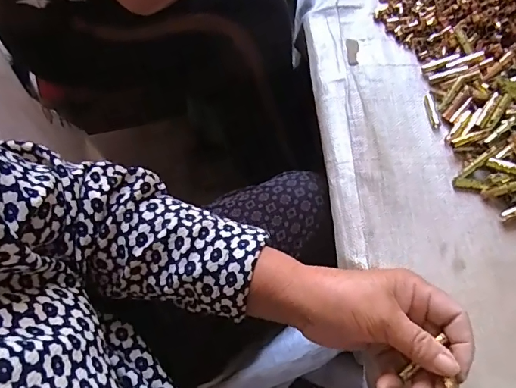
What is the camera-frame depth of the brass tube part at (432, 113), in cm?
43.5
